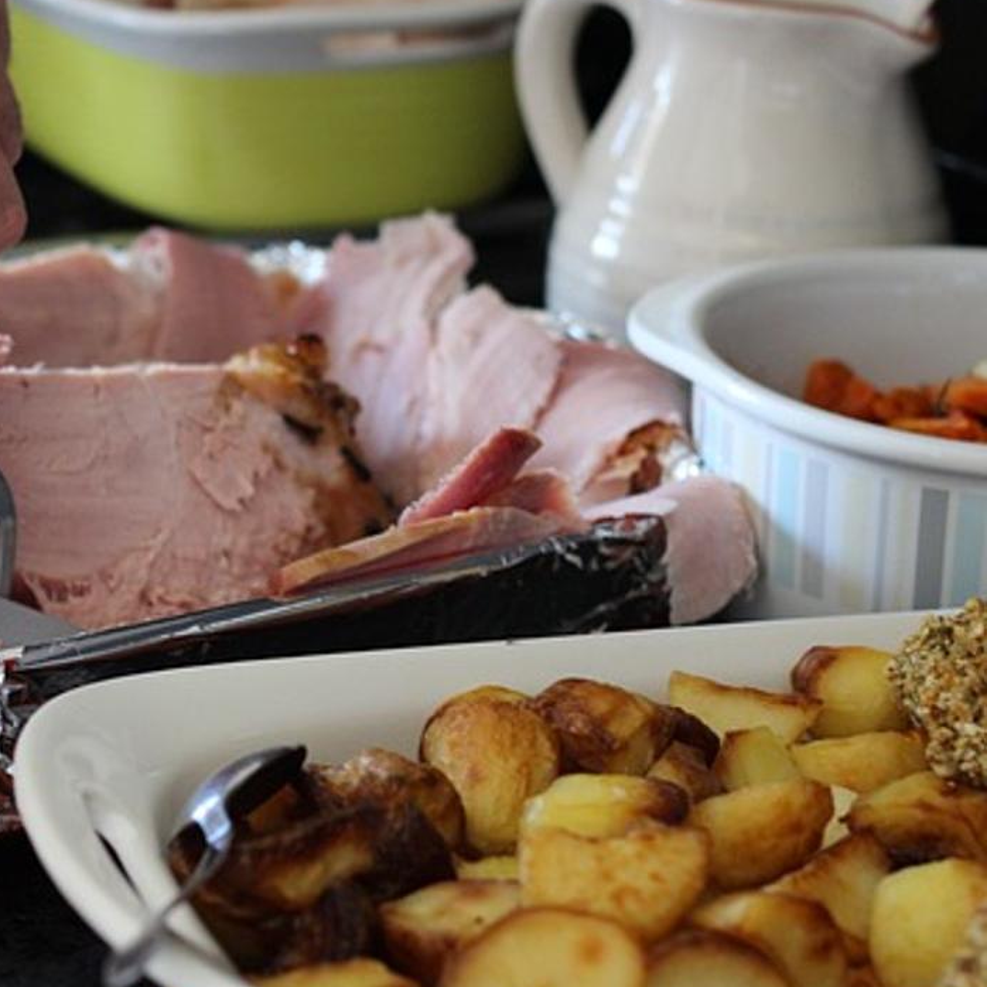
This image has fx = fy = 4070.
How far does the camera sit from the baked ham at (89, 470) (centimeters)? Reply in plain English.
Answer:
In this image, the depth of the baked ham at (89, 470) is roughly 130 centimeters.
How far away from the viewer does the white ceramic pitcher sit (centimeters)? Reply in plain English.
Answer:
In camera coordinates, the white ceramic pitcher has a depth of 143 centimeters.
